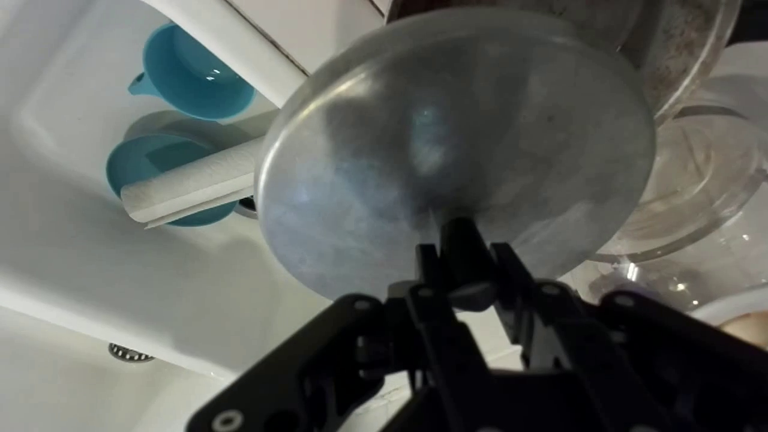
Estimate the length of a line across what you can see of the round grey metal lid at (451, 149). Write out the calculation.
True size: about 13.7 cm
Edges: (261, 171), (653, 126)
Apparent size = sqrt((653 - 261)^2 + (171 - 126)^2) = 395 px
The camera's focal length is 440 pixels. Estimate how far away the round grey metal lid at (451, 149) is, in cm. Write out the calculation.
Depth = focal length * true size / apparent size = 440 * 13.7 / 395 = 15.3 cm
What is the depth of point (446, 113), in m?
0.14
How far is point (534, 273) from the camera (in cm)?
20.6
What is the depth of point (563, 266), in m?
0.20
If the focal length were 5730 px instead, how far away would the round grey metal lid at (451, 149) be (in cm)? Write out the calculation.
Depth = focal length * true size / apparent size = 5730 * 13.7 / 395 = 198.7 cm
